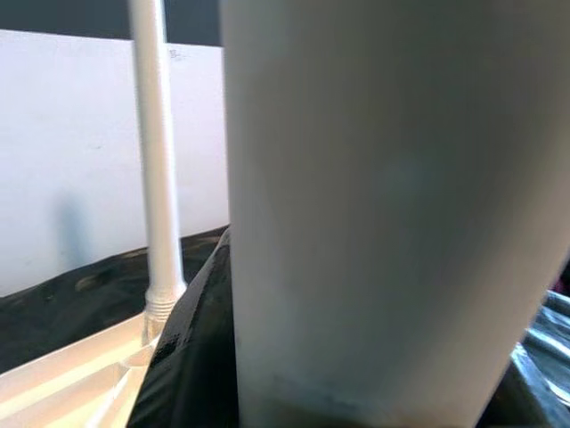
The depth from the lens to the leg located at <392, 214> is 0.045 m.
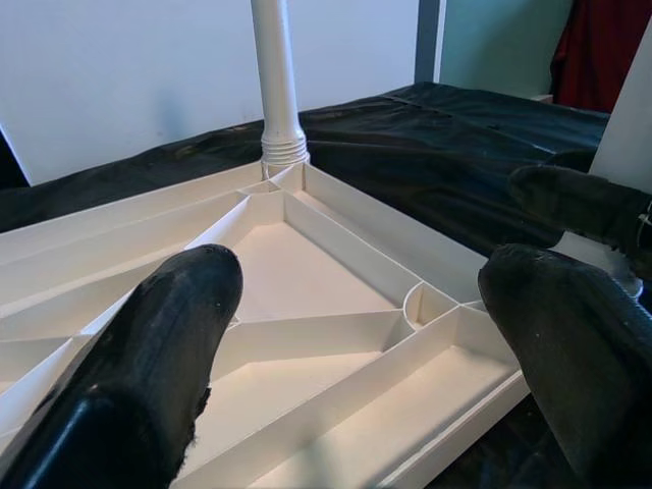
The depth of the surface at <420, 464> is 0.176 m.
